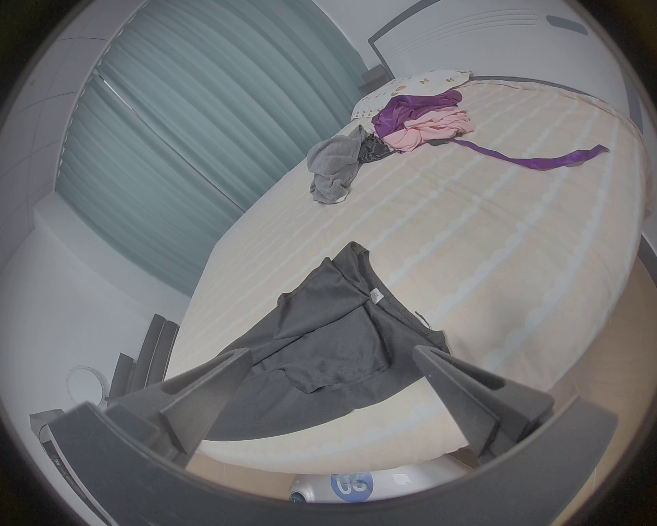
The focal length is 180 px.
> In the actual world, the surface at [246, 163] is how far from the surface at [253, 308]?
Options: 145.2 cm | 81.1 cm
145.2 cm
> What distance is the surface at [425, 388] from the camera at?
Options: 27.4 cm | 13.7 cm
13.7 cm
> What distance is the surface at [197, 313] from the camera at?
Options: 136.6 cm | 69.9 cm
69.9 cm
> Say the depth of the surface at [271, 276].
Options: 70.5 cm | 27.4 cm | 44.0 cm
44.0 cm
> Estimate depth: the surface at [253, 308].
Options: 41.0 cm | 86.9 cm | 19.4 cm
41.0 cm
